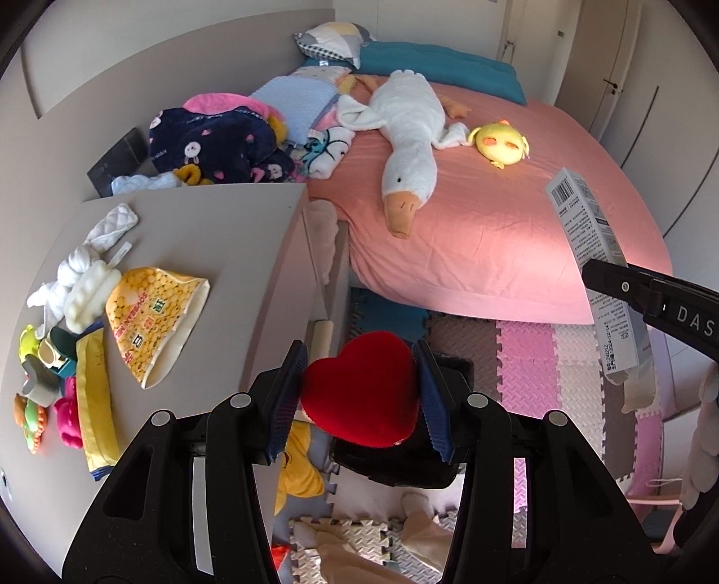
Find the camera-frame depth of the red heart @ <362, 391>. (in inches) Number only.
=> 3.8
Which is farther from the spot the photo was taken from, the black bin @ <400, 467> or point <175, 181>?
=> black bin @ <400, 467>
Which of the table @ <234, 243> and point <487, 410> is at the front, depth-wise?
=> point <487, 410>
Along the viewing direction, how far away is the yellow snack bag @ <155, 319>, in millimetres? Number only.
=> 182
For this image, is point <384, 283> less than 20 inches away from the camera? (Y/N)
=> N
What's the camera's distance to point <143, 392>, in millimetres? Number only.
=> 162
